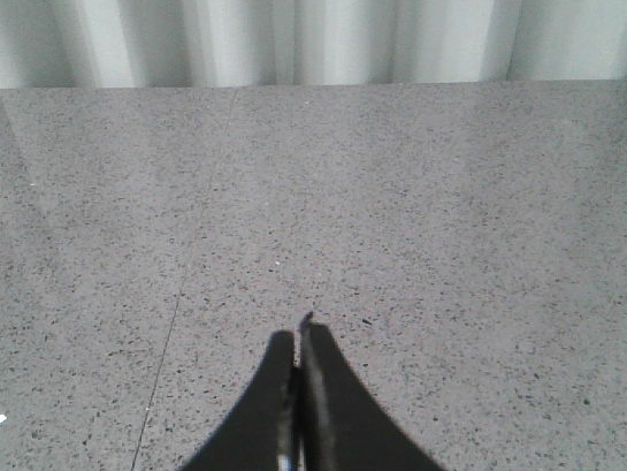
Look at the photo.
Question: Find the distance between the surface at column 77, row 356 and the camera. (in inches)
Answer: 13.3

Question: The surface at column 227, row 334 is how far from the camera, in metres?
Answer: 0.351

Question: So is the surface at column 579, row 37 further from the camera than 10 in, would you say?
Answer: yep

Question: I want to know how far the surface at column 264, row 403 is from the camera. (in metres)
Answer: 0.085

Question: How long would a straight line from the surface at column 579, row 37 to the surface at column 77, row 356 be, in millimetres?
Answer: 599

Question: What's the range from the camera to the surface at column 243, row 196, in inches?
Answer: 18.4

